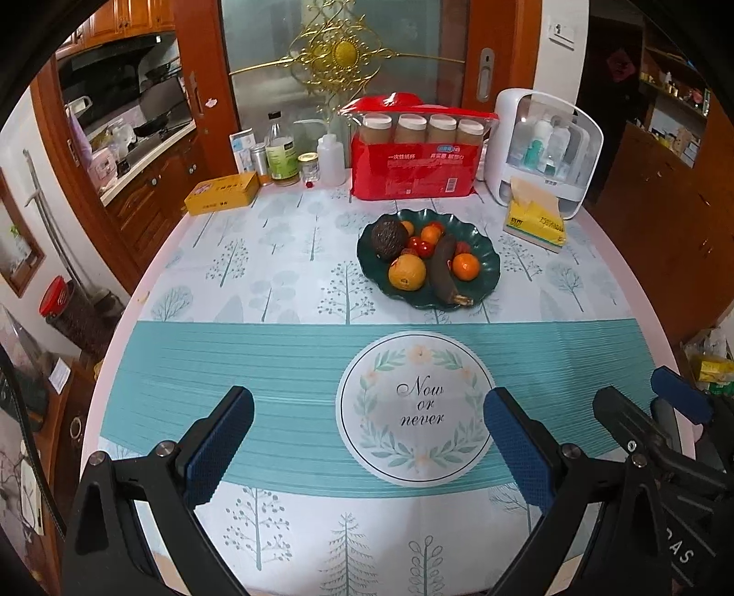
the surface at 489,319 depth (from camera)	39.7 centimetres.
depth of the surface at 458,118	45.3 centimetres.
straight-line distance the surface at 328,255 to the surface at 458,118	39.2 centimetres.
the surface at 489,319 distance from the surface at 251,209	55.0 centimetres.
